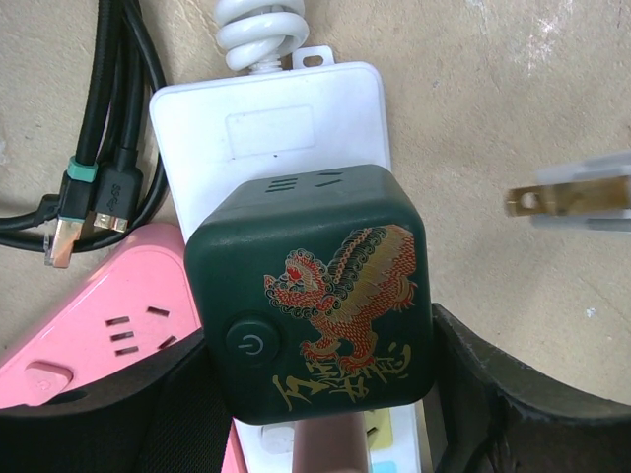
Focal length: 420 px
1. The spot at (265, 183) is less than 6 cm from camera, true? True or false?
false
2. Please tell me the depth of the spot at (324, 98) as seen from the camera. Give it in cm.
14 cm
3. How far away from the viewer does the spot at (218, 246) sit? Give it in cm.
10 cm
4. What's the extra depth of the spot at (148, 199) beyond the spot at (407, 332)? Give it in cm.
8 cm
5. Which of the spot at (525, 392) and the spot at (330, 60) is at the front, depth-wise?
the spot at (525, 392)
